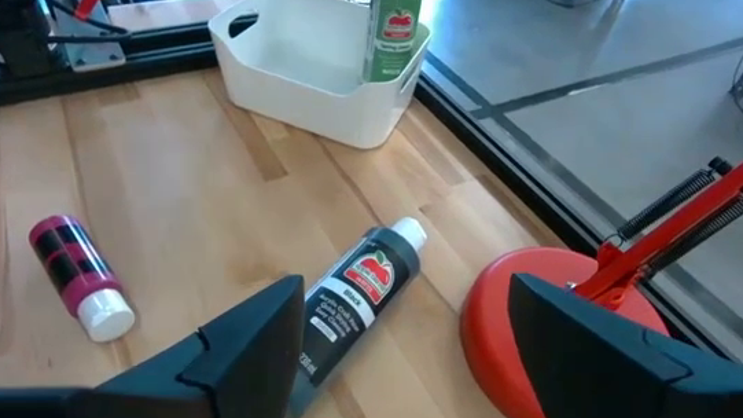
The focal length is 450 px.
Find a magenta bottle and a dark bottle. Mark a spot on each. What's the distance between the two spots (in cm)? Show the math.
Magenta bottle: at (76, 274), depth ~ 28.5 cm
Dark bottle: at (355, 303), depth ~ 27.9 cm
Difference across the image ~ 18.1 cm
Depth difference = 28.5 - 27.9 = 0.6 cm
Straight-line distance = sqrt(difference across the image**2 + depth difference**2) = sqrt(18.1**2 + 0.6**2) = 18.1 cm
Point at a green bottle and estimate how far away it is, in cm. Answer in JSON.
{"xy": [394, 26], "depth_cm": 41.9}
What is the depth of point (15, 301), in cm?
30.1
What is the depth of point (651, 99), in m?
2.215
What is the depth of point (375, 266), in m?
0.297
